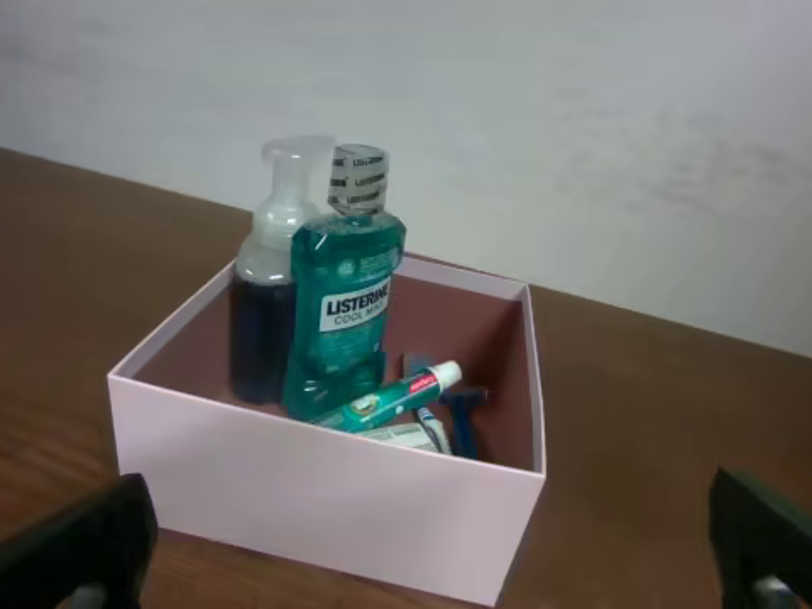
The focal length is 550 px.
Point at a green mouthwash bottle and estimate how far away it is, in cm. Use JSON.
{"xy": [349, 244], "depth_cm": 30.7}
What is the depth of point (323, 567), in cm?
27.4
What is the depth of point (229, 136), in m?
0.640
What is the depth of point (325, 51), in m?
0.573
